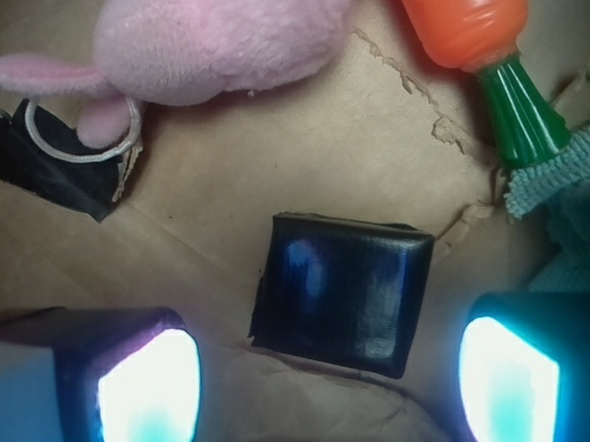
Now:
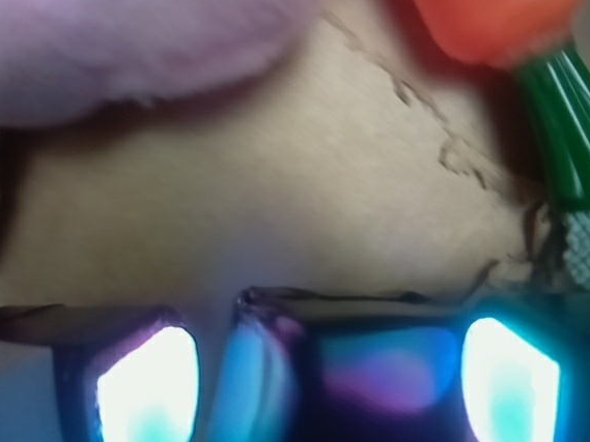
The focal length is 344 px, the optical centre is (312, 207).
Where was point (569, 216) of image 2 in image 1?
[514, 171]
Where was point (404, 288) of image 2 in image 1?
[404, 217]
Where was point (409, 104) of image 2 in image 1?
[411, 92]
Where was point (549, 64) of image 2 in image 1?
[498, 72]
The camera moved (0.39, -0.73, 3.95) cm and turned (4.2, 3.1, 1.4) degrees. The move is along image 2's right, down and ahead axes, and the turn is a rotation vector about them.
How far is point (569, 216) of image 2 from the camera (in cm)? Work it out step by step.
Match in image 1: (514, 171)
Lens distortion: too large to triangulate
Depth by eye: about 6.6 cm
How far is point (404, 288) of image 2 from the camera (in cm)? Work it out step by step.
Match in image 1: (404, 217)
Lens distortion: small
With the camera's turn undone = (404, 217) rotated by (-4.2, -3.1, -1.4) degrees = (385, 240)
Disparity in y = 240 - 288 = -48 px
Pixels from centre = 240 - 207 = 33 px
Depth = (focal length * move down - pixels from centre * move ahead) / disparity = (344 * (-0.73) - 33 * 3.95) / (-48) = (-251.12 - 130.35) / (-48) = -381.47 / (-48) = 7.9 cm
